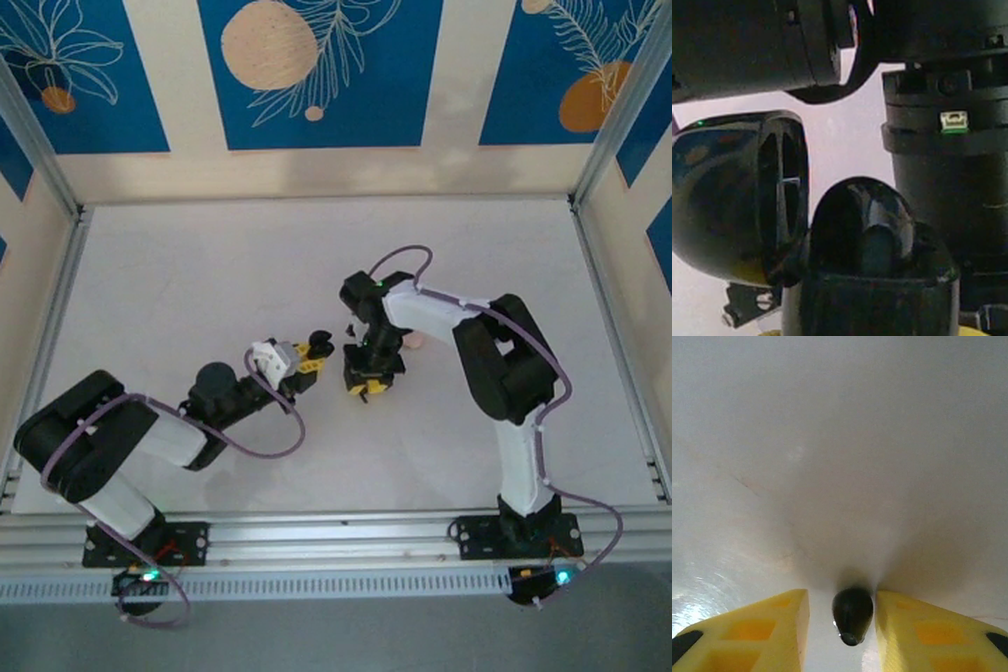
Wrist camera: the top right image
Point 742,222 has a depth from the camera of 0.067 m.
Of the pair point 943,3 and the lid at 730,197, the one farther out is point 943,3.
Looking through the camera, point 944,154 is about 0.158 m away.
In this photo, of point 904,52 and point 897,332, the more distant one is point 904,52.
